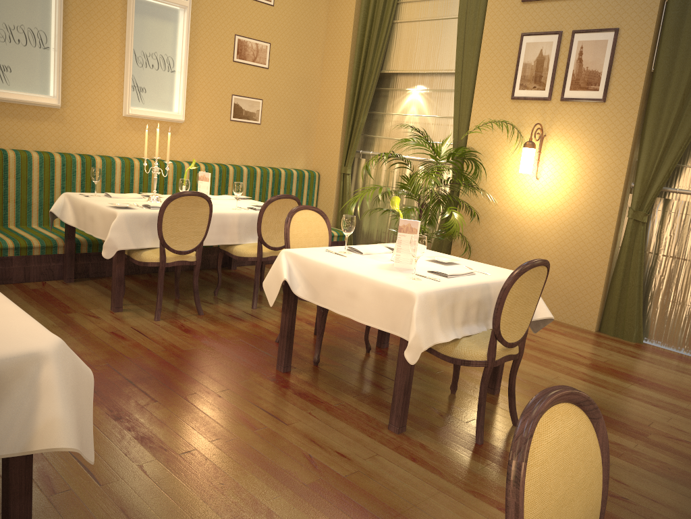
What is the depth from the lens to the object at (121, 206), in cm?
443.6
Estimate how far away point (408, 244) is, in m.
3.318
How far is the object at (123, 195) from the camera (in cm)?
504.3
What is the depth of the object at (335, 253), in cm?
355.6
